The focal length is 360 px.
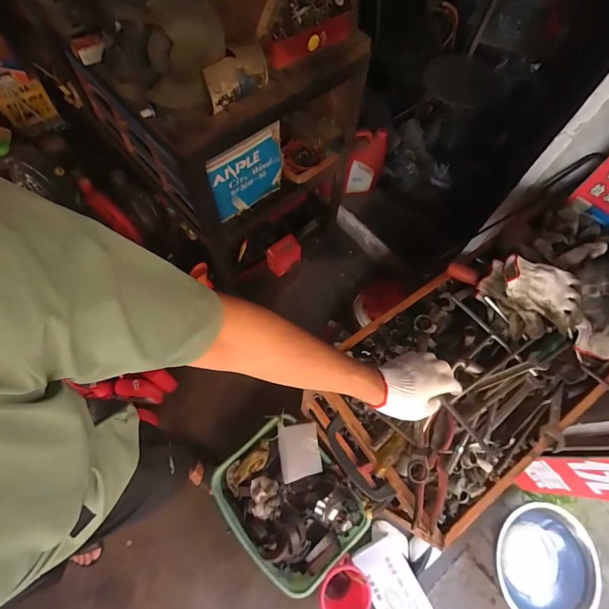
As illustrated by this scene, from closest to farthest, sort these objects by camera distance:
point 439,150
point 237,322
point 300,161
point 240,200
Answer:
1. point 237,322
2. point 240,200
3. point 300,161
4. point 439,150

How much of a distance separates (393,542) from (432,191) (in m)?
1.492

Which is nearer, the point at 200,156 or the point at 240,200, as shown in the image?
the point at 200,156

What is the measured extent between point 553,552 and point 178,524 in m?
1.308

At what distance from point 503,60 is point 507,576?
2327 millimetres

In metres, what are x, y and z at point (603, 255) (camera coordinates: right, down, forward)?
(0.590, -0.097, 0.713)

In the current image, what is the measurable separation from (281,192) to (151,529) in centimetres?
124.2

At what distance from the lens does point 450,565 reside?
125.8 centimetres

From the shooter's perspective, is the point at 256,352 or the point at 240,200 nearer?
the point at 256,352

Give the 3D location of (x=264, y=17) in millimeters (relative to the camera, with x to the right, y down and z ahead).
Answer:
(-83, -596, 750)

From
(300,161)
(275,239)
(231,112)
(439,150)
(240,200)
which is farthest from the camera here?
(439,150)

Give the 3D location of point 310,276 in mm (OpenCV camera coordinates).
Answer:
(29, -126, 1656)

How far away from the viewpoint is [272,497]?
115.8 cm

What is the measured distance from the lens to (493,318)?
27.18 inches

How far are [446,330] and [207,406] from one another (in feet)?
3.149

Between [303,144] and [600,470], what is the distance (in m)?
1.247

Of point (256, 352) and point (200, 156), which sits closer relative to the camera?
point (256, 352)

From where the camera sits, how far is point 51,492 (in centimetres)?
30.4

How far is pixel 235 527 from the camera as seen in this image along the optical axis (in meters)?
1.166

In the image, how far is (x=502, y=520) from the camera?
1.293 meters

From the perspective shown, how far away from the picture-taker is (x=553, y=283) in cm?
65.9

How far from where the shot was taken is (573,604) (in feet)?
3.829

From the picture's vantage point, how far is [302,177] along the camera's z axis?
1219 millimetres
